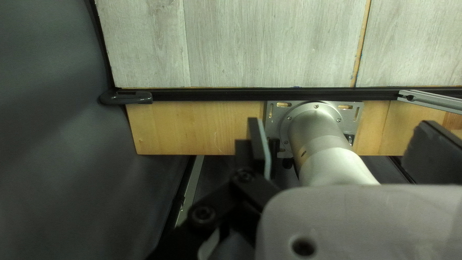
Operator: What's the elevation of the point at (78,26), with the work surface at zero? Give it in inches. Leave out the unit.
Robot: 1.1
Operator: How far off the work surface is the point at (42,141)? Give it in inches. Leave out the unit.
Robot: 7.3
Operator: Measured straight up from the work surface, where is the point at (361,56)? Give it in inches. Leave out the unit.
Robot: 0.0
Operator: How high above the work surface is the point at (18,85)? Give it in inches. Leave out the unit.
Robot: 7.0
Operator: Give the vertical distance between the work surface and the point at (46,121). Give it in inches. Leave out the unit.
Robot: 6.6
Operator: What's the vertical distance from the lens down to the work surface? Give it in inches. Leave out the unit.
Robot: 18.9
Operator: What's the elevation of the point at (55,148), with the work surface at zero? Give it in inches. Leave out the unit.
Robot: 6.9
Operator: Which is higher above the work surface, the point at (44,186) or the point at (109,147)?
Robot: point at (44,186)
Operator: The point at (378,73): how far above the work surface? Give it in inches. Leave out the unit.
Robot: 0.0
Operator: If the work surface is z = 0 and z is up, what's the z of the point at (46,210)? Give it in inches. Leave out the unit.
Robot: 9.2
